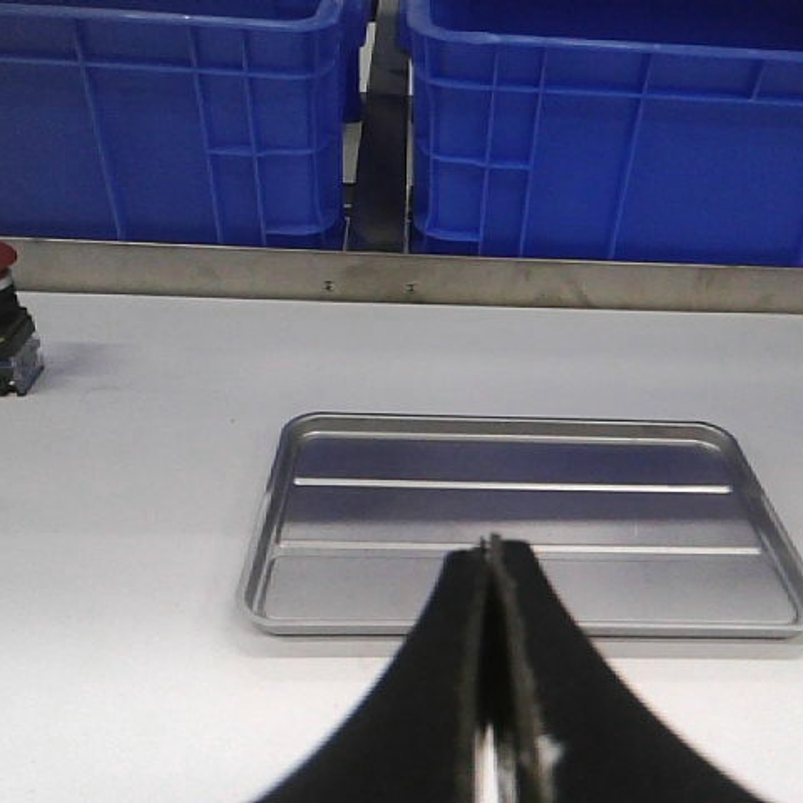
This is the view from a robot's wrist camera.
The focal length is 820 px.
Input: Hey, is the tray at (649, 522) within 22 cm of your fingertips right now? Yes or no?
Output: no
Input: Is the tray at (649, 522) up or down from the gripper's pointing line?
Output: down
